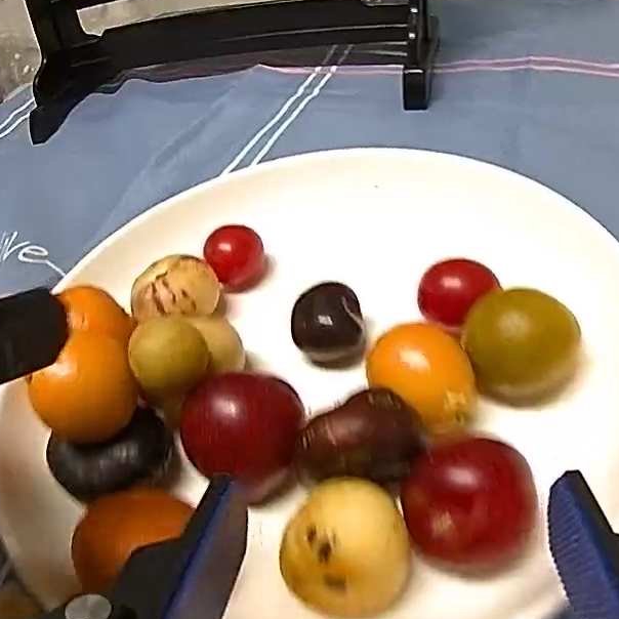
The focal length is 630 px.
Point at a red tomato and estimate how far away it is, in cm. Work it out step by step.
Pixel: (469, 491)
Opposite edges: (407, 522), (534, 488)
Size in pixels = √((534 − 407)² + (522 − 488)²) = 131 px
Physical size ≈ 3.6 cm
Depth = focal length × physical size / size in pixels = 630 × 3.6 / 131 = 17.3 cm
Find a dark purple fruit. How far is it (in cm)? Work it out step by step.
Pixel: (372, 436)
Opposite edges: (301, 433), (424, 437)
Size in pixels = √((424 − 301)² + (437 − 433)²) = 123 px
Physical size ≈ 3.6 cm
Depth = focal length × physical size / size in pixels = 630 × 3.6 / 123 = 18.4 cm
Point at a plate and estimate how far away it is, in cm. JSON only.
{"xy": [367, 218], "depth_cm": 30.5}
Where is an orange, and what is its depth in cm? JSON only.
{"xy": [128, 519], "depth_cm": 15.9}
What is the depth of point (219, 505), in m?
0.105
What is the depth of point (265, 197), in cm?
30.8
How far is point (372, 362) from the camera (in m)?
0.211
